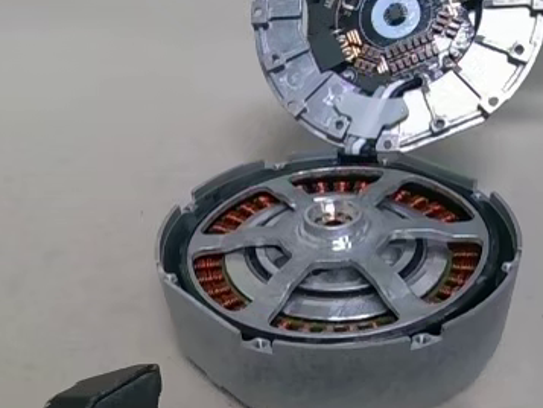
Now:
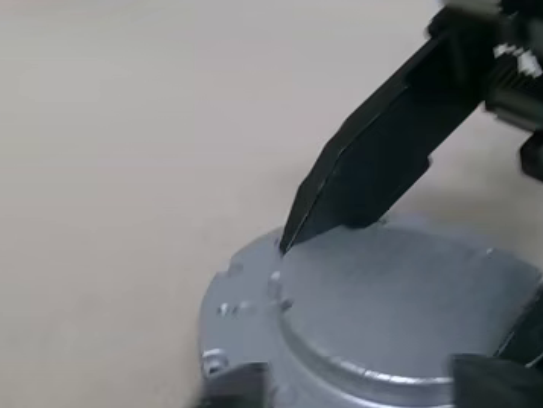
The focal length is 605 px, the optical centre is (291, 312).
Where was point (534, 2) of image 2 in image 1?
out of view
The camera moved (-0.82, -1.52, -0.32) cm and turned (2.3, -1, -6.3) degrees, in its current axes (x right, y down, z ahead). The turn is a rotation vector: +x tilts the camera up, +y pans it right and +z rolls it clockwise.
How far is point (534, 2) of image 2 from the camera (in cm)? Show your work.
In image 1: out of view, so can't triangulate
Depth ≈ 12.2 cm
